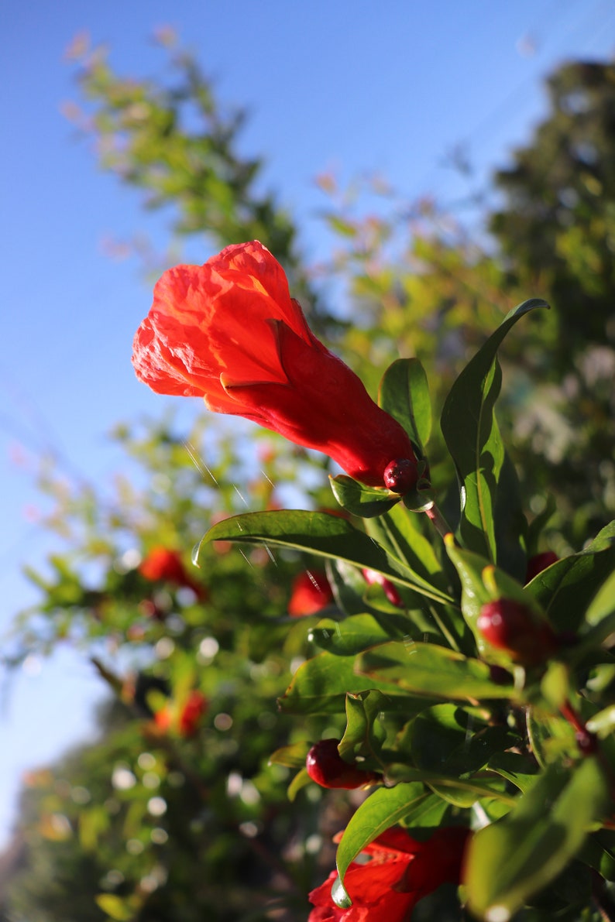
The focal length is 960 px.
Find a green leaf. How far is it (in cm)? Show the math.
Location: (479, 438)
Edge pixels: (470, 549), (511, 310)
Apparent size = sqrt((511 - 470)^2 + (549 - 310)^2) = 242 px
Real size ≈ 4.9 cm
Distance = focal length * real size / apparent size = 960 * 4.9 / 242 = 19.4 cm
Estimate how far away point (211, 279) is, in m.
0.180
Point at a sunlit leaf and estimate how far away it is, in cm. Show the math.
Location: (318, 543)
Edge pixels: (224, 519), (451, 598)
Apparent size = sqrt((451 - 224)^2 + (598 - 519)^2) = 240 px
Real size ≈ 4.9 cm
Distance = focal length * real size / apparent size = 960 * 4.9 / 240 = 19.6 cm
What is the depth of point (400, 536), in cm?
20.9
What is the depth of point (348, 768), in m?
0.185
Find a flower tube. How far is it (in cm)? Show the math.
Location: (262, 360)
Edge pixels: (158, 282), (415, 467)
Apparent size = sqrt((415 - 158)^2 + (467 - 282)^2) = 317 px
Real size ≈ 6.2 cm
Distance = focal length * real size / apparent size = 960 * 6.2 / 317 = 18.8 cm
